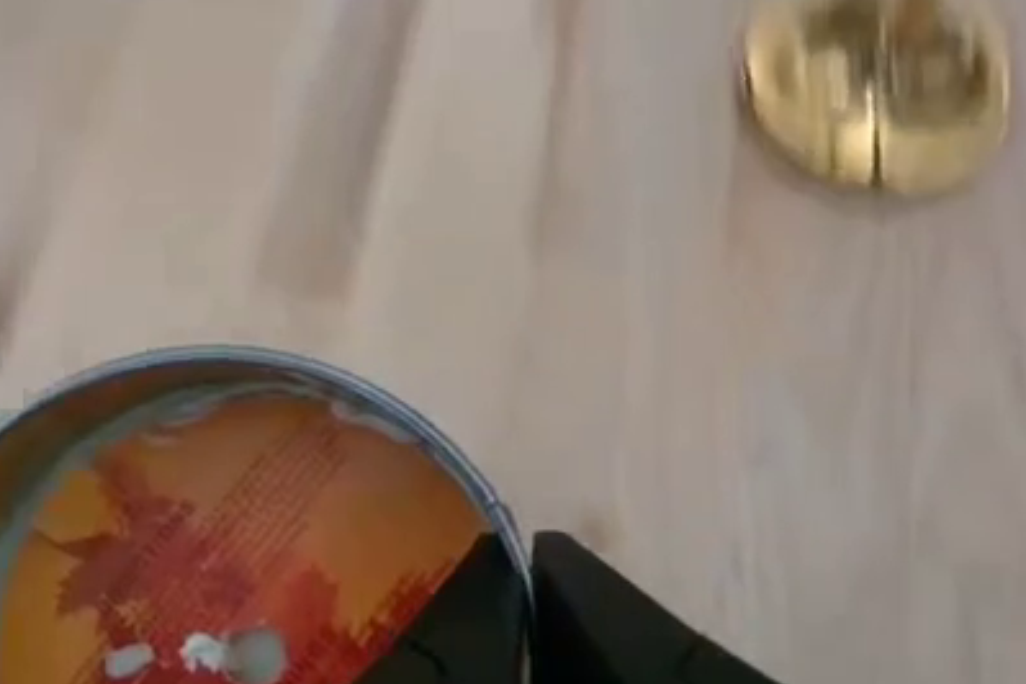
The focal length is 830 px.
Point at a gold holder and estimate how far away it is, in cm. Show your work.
Location: (878, 81)
Endpoints: (753, 115), (1006, 57)
Size in pixels = sqrt((1006 - 753)^2 + (115 - 57)^2) = 260 px
Real size ≈ 7.1 cm
Distance from the camera = focal length * real size / size in pixels = 830 * 7.1 / 260 = 22.7 cm
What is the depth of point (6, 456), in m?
0.114
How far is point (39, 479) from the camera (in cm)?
11.9
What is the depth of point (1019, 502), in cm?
18.7
